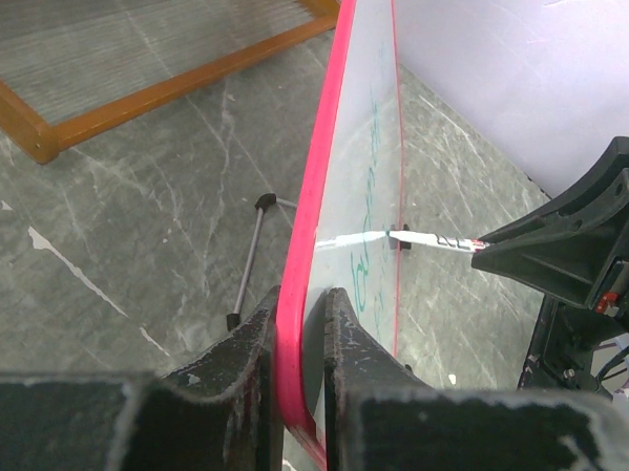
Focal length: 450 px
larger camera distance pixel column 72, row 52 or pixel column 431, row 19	pixel column 431, row 19
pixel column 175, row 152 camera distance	43.7 cm
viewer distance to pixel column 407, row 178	58.2 cm
